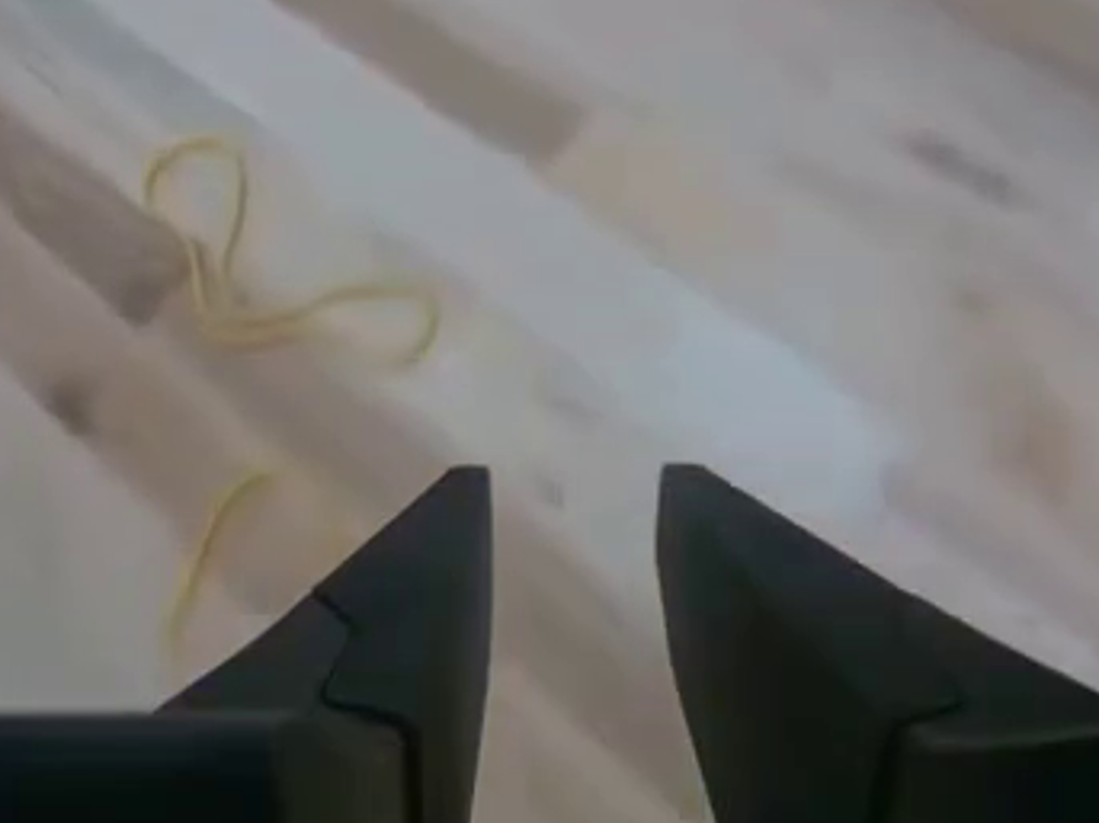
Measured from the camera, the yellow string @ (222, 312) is 37.9 cm away.
